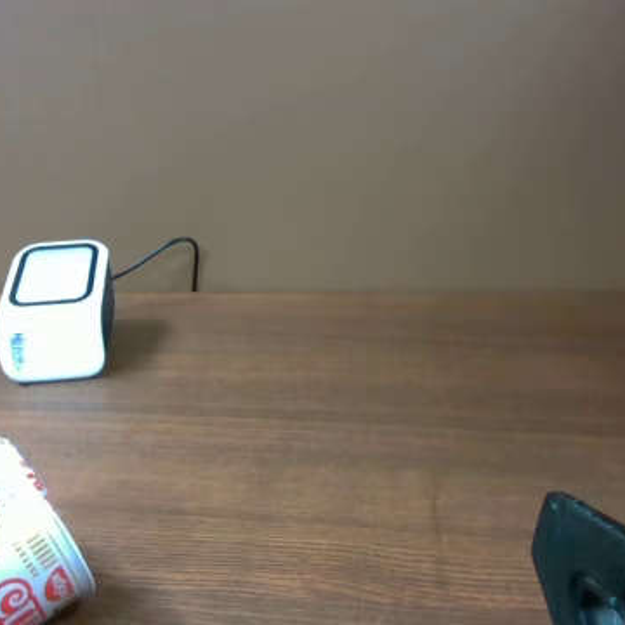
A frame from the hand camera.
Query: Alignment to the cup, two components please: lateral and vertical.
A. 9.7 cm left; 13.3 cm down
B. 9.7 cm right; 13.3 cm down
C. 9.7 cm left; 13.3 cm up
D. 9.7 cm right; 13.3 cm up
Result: A. 9.7 cm left; 13.3 cm down
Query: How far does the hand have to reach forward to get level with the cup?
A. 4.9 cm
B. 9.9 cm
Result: B. 9.9 cm
